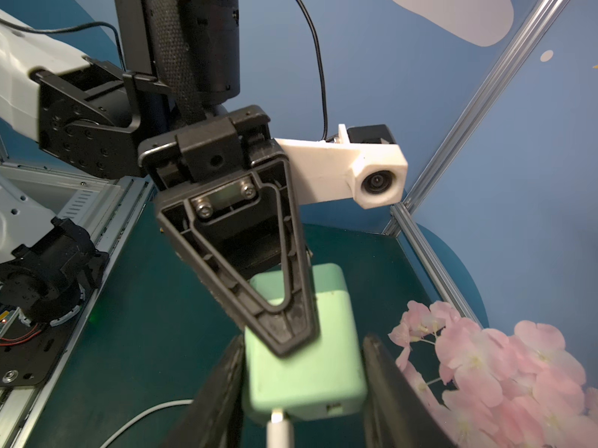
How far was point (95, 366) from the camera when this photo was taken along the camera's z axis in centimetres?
36.6

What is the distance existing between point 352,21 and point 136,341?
0.651 meters

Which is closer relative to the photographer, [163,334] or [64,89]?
[64,89]

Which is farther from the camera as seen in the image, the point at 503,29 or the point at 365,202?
the point at 503,29

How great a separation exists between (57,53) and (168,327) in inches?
14.88

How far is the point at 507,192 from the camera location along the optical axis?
21.75 inches

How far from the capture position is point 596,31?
0.436 meters

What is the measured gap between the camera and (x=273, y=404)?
3.24 inches

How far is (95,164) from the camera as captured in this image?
177 mm

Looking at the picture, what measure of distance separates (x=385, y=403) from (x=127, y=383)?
0.429 metres

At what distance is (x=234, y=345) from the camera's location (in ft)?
0.293

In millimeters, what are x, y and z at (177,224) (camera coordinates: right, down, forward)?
(-57, 0, 119)

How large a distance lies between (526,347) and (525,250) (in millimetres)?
430

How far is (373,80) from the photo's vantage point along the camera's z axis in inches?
21.67

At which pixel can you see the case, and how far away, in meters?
(302, 372), 0.085 meters

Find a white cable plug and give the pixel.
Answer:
(278, 424)

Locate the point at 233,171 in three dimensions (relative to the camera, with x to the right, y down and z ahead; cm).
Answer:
(-3.3, -2.5, 12.7)

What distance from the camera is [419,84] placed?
0.572 meters

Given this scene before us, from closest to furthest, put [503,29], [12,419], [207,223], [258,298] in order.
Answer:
[258,298]
[207,223]
[12,419]
[503,29]
